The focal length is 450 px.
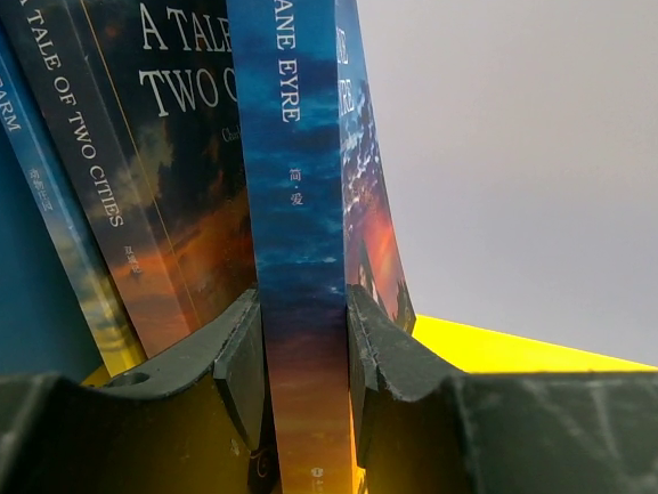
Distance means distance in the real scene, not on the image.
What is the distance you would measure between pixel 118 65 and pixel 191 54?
3.6 centimetres

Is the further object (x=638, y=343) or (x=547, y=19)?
(x=638, y=343)

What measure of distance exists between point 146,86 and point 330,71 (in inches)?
2.39

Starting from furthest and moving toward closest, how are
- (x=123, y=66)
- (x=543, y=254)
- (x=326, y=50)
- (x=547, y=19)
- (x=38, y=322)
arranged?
1. (x=543, y=254)
2. (x=547, y=19)
3. (x=38, y=322)
4. (x=123, y=66)
5. (x=326, y=50)

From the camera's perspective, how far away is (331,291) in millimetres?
122

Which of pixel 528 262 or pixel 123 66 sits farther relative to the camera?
pixel 528 262

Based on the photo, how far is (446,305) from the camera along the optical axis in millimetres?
476

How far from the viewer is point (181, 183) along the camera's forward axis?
143mm

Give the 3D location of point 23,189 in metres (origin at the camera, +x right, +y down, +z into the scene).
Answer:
(-0.107, -0.020, 0.154)

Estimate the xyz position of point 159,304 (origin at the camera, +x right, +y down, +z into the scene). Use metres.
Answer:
(-0.052, 0.018, 0.137)

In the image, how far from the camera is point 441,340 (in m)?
0.269

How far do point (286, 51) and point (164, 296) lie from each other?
0.080 metres

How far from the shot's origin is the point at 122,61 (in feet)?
0.397

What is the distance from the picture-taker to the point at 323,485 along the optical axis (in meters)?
0.143

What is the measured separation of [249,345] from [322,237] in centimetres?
3.3

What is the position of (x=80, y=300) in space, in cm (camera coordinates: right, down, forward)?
(-7.7, 1.7, 13.7)

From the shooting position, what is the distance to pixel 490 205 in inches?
16.51

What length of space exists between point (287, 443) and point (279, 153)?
8.9 centimetres

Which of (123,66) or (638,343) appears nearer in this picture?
(123,66)

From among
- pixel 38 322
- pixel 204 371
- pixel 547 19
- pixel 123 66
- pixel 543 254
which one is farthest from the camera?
pixel 543 254

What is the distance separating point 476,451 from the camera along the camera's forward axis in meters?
0.033

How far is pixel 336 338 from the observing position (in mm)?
126
